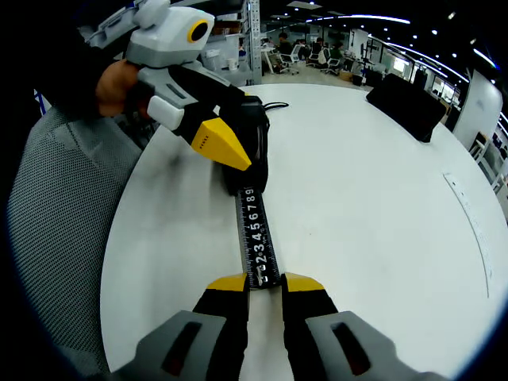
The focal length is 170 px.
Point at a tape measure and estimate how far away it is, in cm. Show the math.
Position in the image: (259, 258)
Opposite edges: (241, 241), (270, 235)
Span in the image = √((270 − 241)² + (241 − 235)²) = 30 px
True span ≈ 2.3 cm
Depth = focal length × true span ÷ span in the image = 170 × 2.3 ÷ 30 = 13.0 cm
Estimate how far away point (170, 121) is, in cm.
10.8
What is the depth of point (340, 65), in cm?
324.1
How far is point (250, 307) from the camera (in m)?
0.110
